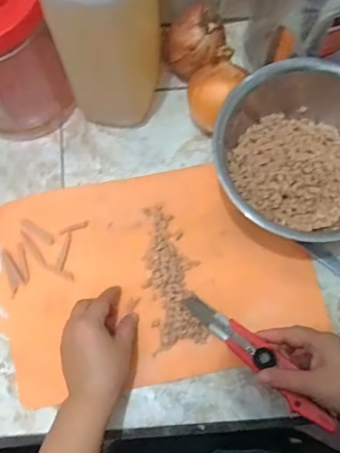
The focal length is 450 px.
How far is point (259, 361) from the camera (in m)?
0.435
